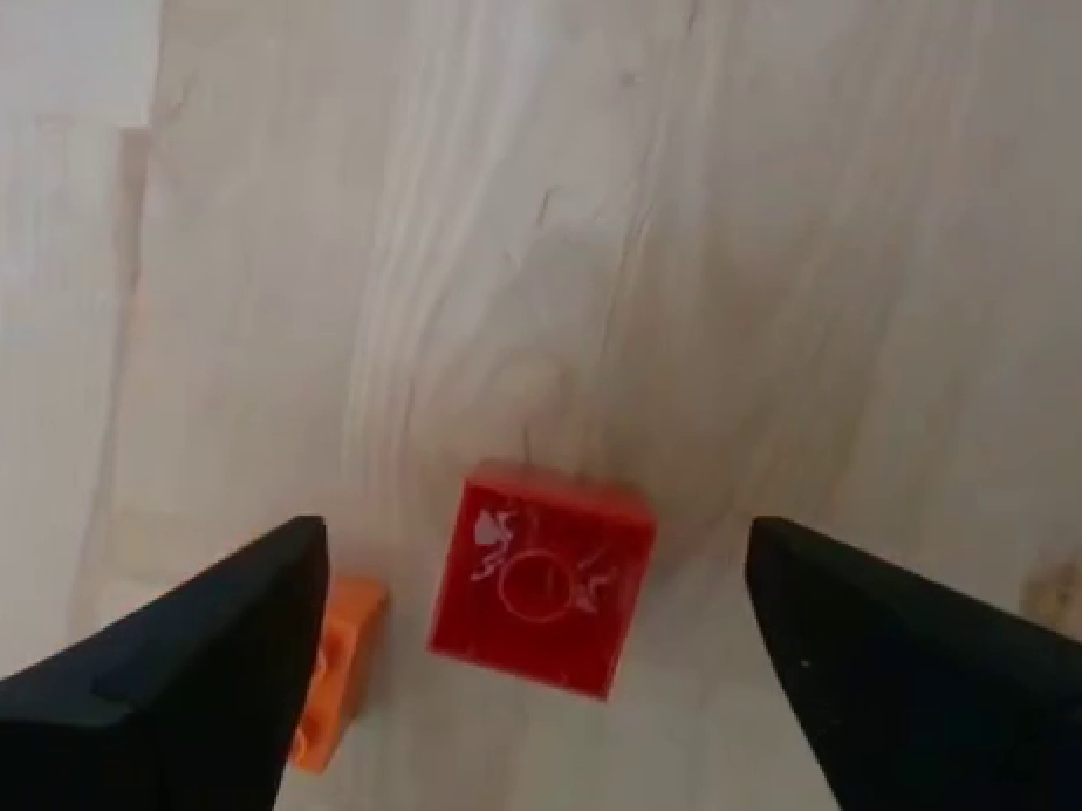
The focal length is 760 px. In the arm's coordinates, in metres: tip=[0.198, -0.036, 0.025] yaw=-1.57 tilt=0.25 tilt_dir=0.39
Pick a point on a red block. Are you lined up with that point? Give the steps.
Red block: pixel (553, 535)
Where the gripper would land: (534, 544)
Error right in the image ≈ 0.003 m
Error up in the image ≈ 0.002 m
Image right, in the arm's axes = (cos(yaw), sin(yaw)) = (cos(-1.57), sin(-1.57)) = (0.001, -1.000)
Image up, in the arm's axes = (-sin(yaw), cos(yaw)) = (1.000, 0.001)
Move = error right × image right + error up × image up = 0.003 × (0.001, -1.000) + 0.002 × (1.000, 0.001) = (0.002, -0.003) m
Goal = tip + move = (0.198, -0.036) + (0.002, -0.003) = (0.200, -0.039) m
Length of the move = √(0.002² + (-0.003)²) = 0.004 m
Lined up (within 0.02 m)? 0.004 < 0.02, so yes
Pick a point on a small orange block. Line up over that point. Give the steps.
Small orange block: pixel (354, 596)
Where the gripper would land: (534, 544)
Error right in the image ≈ -0.033 m
Error up in the image ≈ -0.014 m
Image right, in the arm's axes = (cos(yaw), sin(yaw)) = (cos(-1.57), sin(-1.57)) = (0.001, -1.000)
Image up, in the arm's axes = (-sin(yaw), cos(yaw)) = (1.000, 0.001)
Move = error right × image right + error up × image up = -0.033 × (0.001, -1.000) + (-0.014) × (1.000, 0.001) = (-0.014, 0.033) m
Goal = tip + move = (0.198, -0.036) + (-0.014, 0.033) = (0.184, -0.003) m
Length of the move = √((-0.014)² + 0.033²) = 0.036 m
Lined up to begin with (within 0.02 m)? 0.036 ≥ 0.02, so no
